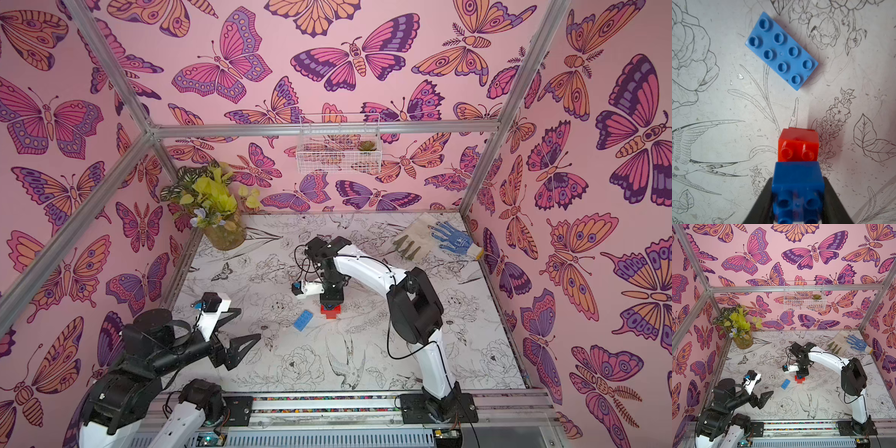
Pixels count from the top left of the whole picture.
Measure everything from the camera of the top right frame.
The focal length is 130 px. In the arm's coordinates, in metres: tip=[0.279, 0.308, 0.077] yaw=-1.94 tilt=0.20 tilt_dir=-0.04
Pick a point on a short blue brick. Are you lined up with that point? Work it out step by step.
Short blue brick: at (797, 178)
Going straight down, the gripper lands at: (798, 185)
Offset right in the picture ≈ 0.001 m
Offset up in the picture ≈ 0.015 m
Picture right, in the arm's axes = (cos(yaw), sin(yaw)) = (cos(-1.94), sin(-1.94)) = (-0.361, -0.933)
Picture up, in the arm's axes = (-sin(yaw), cos(yaw)) = (0.933, -0.361)
Move = offset right · picture right + offset up · picture up = 0.001 · (-0.361, -0.933) + 0.015 · (0.933, -0.361) = (0.014, -0.006) m
Target = tip + move = (0.279, 0.308) + (0.014, -0.006) = (0.293, 0.302) m
Distance to move = √(0.014² + (-0.006)²) = 0.015 m
Lined up (within 0.02 m)? 0.015 < 0.02, so yes
